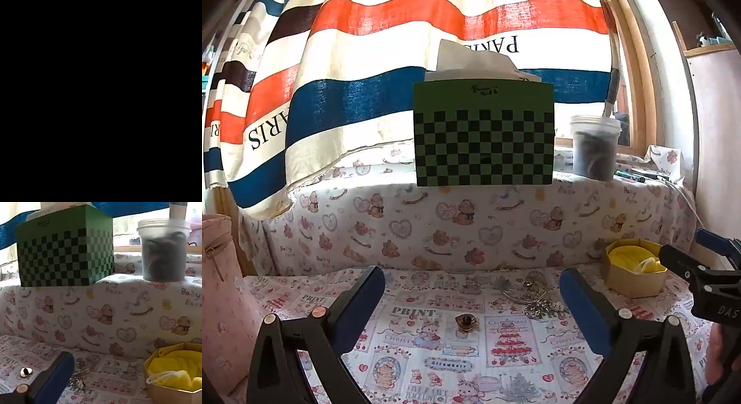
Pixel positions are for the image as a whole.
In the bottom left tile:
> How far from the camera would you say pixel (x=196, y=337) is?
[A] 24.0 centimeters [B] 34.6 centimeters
A
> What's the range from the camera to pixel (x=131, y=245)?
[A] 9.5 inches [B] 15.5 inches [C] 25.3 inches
B
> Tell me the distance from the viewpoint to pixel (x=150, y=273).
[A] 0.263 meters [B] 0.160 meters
A
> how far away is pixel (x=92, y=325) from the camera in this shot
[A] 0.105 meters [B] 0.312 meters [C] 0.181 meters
B
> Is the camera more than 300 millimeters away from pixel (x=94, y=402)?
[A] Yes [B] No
B
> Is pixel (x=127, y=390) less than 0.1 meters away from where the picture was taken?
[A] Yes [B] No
B
